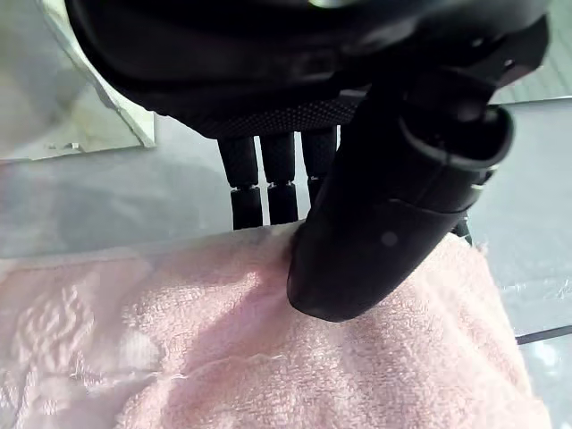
- Which one is farther, camera-wise: the spot at 71,277 or the spot at 558,267? Tell me briefly.
- Probably the spot at 558,267.
- distance camera the spot at 369,278
Tell me briefly.
- Estimated at 7.1 centimeters.
- distance the spot at 369,278 and the spot at 62,247
Tell me briefly.
- 23.2 centimeters
- camera distance: the spot at 278,144 less than the spot at 62,247?
- yes
